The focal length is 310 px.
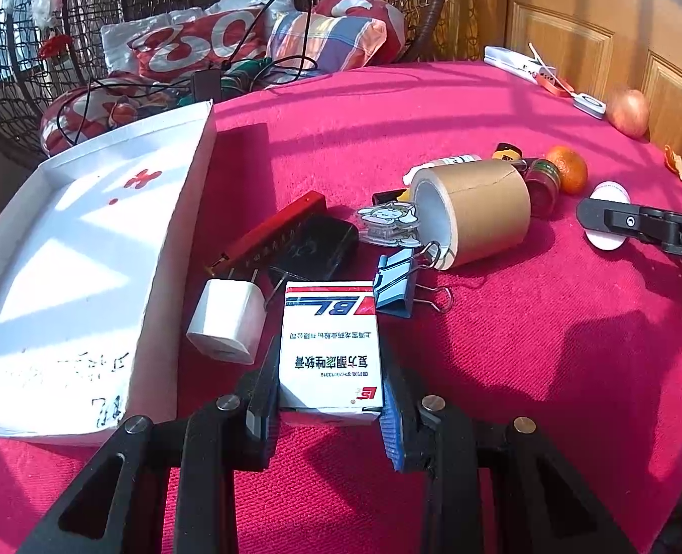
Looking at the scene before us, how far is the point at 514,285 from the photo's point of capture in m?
0.149

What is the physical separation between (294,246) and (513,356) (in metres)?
0.117

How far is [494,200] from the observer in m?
0.125

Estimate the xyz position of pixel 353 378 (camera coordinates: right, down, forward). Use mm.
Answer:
(4, 31, 92)

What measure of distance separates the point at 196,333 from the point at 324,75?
1.419ft

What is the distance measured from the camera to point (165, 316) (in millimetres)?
119

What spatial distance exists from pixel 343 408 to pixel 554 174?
0.203 m

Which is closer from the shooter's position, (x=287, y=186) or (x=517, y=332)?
(x=517, y=332)

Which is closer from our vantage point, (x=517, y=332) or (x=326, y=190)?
(x=517, y=332)

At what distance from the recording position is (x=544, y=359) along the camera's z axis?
0.121 metres

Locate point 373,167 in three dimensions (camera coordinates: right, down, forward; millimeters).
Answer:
(25, -82, 222)

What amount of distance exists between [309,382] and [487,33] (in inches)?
29.89

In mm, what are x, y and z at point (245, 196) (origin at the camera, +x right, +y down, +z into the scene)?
(-67, -57, 206)

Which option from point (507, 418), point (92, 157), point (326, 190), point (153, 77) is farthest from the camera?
point (153, 77)

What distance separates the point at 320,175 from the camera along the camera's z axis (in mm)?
217

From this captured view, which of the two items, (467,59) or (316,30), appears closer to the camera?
(316,30)

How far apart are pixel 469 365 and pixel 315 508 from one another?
0.284 ft

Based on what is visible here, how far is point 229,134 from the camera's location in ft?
0.920

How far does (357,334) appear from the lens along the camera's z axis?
101 millimetres

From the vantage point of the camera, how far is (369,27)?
0.373m

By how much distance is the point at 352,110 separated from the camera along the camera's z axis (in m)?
0.296

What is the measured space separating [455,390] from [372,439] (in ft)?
0.132

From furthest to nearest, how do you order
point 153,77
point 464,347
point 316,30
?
point 153,77, point 316,30, point 464,347
